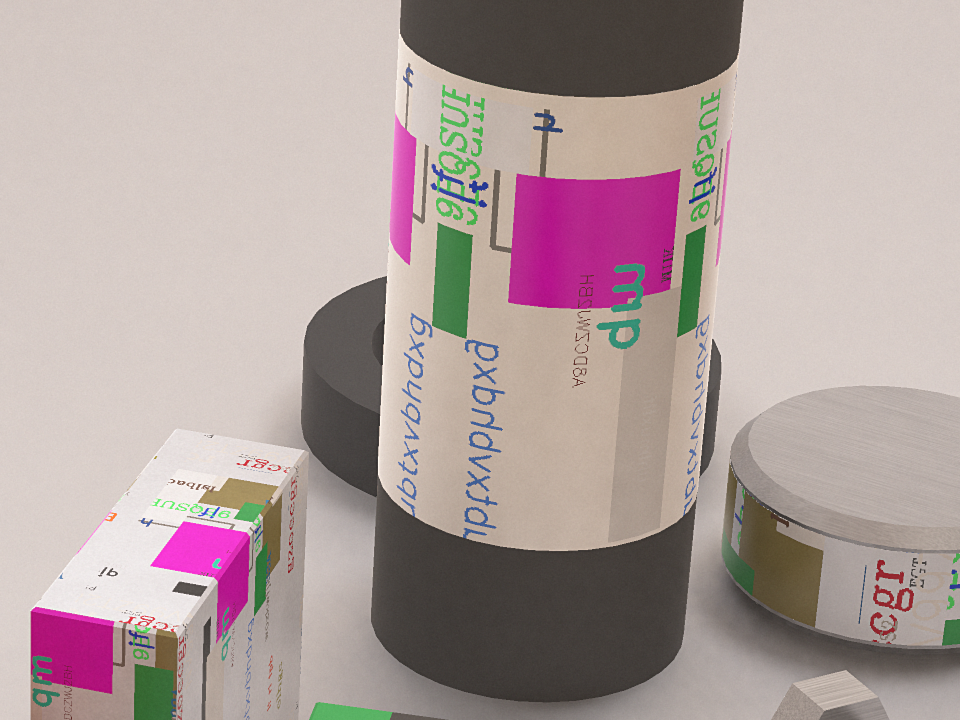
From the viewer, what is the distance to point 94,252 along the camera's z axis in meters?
1.005

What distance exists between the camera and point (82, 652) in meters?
0.670

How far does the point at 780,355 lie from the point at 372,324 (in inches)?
5.01

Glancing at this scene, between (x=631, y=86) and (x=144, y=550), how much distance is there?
143 millimetres

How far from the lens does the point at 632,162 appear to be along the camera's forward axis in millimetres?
730

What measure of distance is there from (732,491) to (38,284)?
24.8 centimetres

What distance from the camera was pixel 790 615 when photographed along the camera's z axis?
817mm

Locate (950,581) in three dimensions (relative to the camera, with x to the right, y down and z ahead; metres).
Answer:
(0.112, 0.053, 0.802)

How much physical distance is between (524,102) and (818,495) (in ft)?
0.471

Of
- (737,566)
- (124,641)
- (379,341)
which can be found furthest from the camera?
(379,341)

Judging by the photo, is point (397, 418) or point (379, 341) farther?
point (379, 341)

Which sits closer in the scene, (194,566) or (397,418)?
(194,566)

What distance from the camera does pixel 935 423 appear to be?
85.1cm

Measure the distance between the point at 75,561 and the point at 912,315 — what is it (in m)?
0.378

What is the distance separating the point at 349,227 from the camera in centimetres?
103.3

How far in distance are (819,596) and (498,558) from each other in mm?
88

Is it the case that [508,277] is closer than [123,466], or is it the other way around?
[508,277]

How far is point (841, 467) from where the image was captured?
0.825m

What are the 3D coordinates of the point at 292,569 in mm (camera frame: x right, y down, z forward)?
(-41, 46, 741)

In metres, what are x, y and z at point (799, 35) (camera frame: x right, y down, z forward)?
(0.115, -0.117, 1.215)

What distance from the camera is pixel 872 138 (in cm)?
112.6

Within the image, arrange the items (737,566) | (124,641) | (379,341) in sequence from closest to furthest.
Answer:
(124,641) → (737,566) → (379,341)

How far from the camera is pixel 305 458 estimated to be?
0.737 meters
